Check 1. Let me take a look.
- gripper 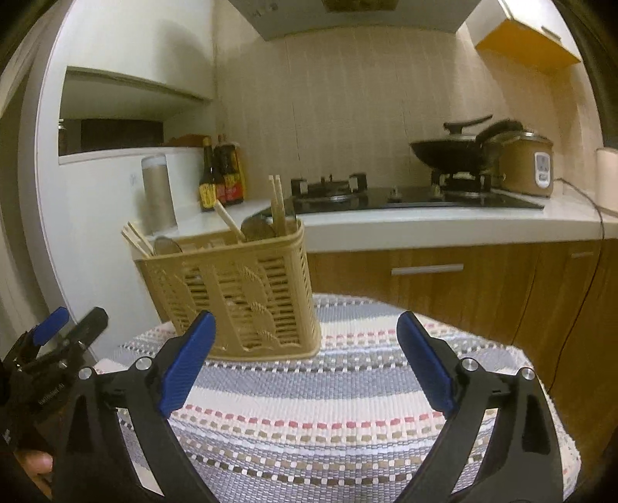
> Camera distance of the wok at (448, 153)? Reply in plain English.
I'd estimate 518 millimeters.
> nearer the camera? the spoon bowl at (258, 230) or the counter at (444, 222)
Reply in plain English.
The spoon bowl is closer.
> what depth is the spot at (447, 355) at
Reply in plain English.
It's about 71 millimeters away.
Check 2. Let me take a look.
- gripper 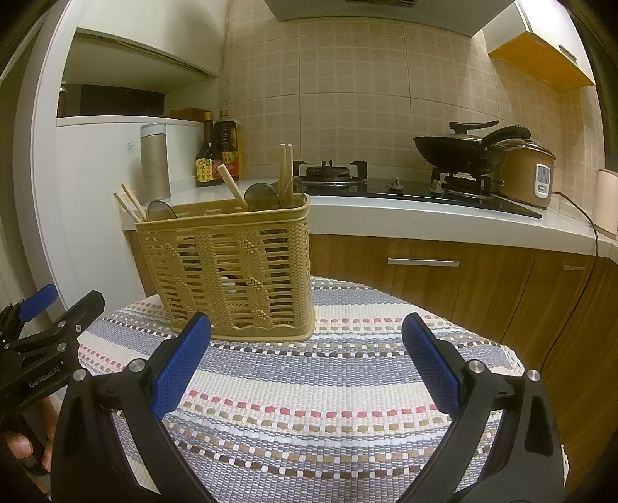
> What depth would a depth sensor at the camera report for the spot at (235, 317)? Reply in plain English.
Roughly 238 millimeters.
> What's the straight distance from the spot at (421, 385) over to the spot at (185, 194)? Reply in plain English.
About 722 millimeters, straight-line.
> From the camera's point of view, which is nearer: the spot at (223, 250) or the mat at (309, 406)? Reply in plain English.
Pretty sure it's the mat at (309, 406).
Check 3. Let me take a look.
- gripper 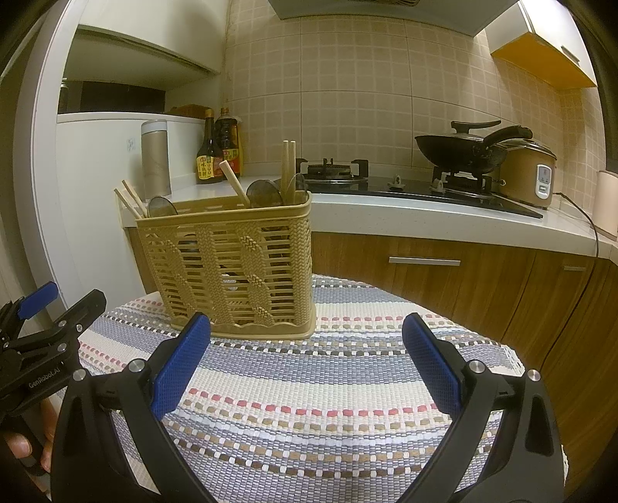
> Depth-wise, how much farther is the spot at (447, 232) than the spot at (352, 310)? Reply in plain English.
The spot at (447, 232) is farther by 70 millimeters.
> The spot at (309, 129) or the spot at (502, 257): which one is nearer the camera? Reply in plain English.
Looks like the spot at (502, 257).
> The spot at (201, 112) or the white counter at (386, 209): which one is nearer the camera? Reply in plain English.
Should be the white counter at (386, 209).
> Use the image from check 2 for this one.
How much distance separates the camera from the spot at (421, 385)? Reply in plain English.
Estimated at 178 millimeters.
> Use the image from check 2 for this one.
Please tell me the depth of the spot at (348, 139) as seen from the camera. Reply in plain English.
Somewhere near 860 millimeters.
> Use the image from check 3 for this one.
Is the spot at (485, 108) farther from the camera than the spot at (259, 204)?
yes
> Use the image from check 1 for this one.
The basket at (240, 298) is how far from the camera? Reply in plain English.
229 millimeters.
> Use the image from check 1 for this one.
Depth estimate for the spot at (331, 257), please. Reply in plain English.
About 415 millimeters.
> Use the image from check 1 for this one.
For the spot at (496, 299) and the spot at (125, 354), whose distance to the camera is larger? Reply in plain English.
The spot at (496, 299) is more distant.
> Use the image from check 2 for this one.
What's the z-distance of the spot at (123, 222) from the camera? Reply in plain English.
About 470 millimeters from the camera.
